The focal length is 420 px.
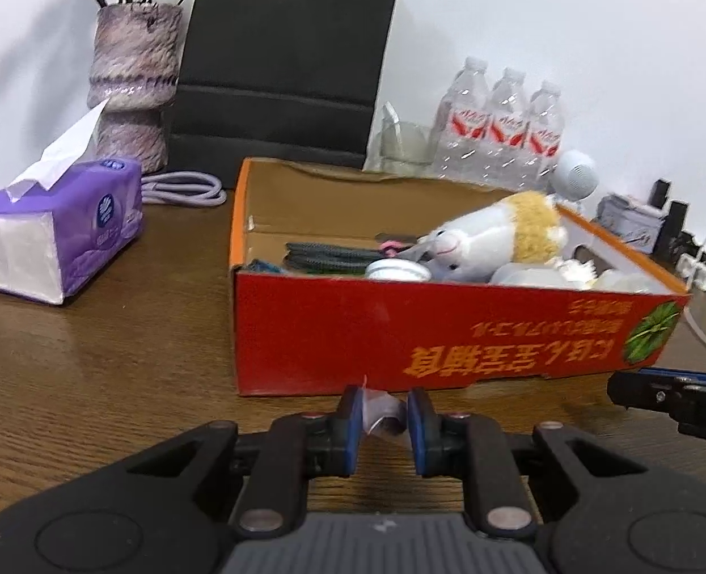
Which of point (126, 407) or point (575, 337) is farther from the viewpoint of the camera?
point (575, 337)

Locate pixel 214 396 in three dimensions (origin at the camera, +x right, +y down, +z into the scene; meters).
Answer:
(-0.071, 0.055, 0.204)

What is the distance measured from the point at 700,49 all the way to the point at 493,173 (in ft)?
1.806

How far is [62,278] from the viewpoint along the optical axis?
0.231 m

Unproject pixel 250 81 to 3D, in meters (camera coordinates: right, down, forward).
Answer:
(-0.129, -0.250, 0.465)

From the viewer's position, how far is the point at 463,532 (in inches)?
2.16

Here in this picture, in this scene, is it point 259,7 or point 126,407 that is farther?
point 259,7

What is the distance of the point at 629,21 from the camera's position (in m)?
0.510

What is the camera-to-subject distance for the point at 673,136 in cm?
60.5

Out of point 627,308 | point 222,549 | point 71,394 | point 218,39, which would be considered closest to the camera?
point 222,549

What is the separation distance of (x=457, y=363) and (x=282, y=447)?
15.6 cm

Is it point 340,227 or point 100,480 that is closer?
point 100,480

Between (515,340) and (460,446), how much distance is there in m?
0.145

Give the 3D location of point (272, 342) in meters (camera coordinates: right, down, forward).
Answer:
(-0.038, 0.026, 0.196)

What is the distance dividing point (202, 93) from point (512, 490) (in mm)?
529

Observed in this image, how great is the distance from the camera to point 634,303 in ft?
0.743

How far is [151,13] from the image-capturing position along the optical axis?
16.21 inches

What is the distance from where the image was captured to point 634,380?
7.05 inches

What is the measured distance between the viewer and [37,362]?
0.634 feet

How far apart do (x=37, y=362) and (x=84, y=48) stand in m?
0.601

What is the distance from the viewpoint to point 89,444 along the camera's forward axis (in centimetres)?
15.9

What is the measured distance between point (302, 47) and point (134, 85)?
224 millimetres

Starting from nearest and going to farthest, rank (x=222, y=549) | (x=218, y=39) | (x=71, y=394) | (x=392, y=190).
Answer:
(x=222, y=549) < (x=71, y=394) < (x=392, y=190) < (x=218, y=39)
